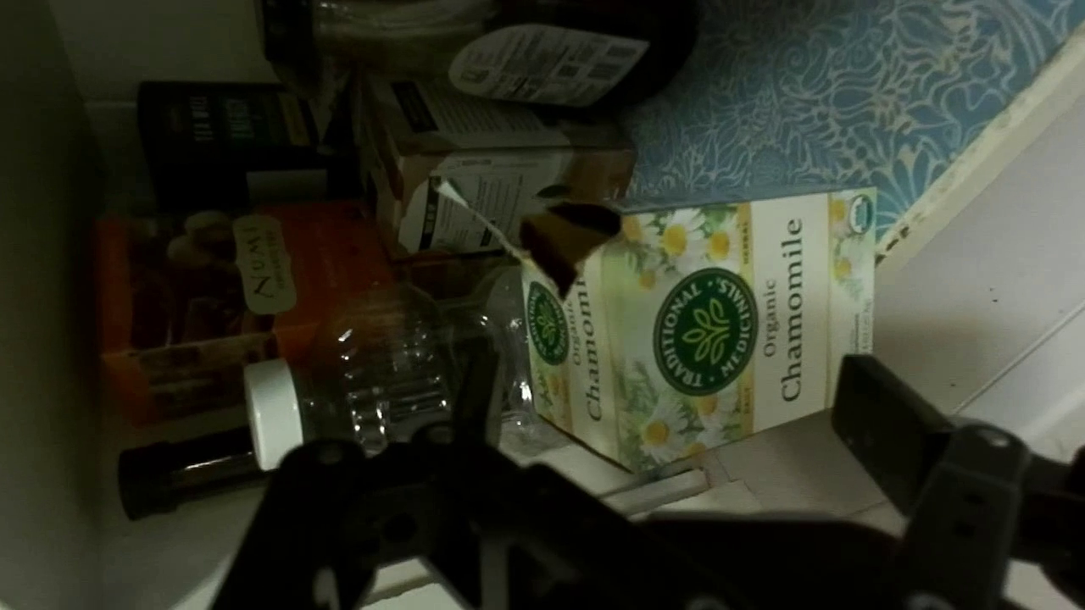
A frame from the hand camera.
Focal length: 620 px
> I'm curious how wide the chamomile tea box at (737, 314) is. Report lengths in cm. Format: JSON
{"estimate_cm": 8}
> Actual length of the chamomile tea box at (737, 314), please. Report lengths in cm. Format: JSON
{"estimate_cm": 13}
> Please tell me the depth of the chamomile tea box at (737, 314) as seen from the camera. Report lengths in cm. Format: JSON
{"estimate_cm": 20}
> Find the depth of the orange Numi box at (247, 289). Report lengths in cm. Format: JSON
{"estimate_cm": 30}
